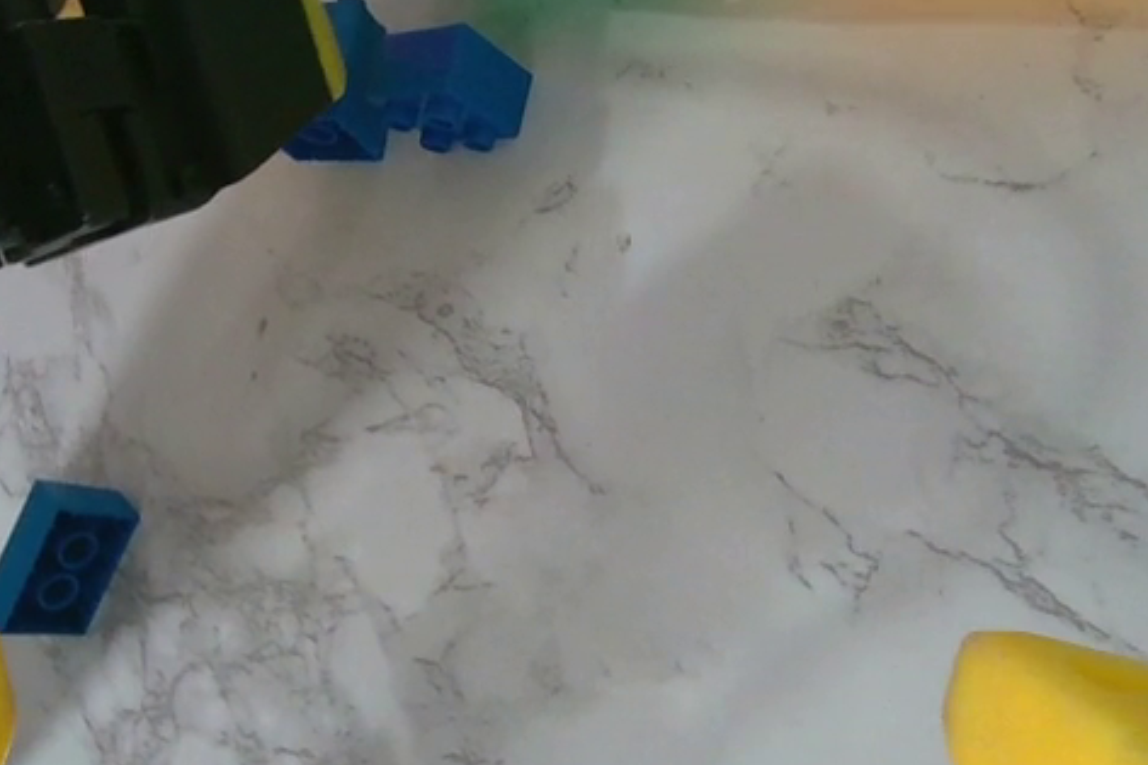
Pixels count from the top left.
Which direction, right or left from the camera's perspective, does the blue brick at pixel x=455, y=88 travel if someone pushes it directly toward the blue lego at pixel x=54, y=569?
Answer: left
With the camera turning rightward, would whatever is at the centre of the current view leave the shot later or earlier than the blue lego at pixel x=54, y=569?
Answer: later
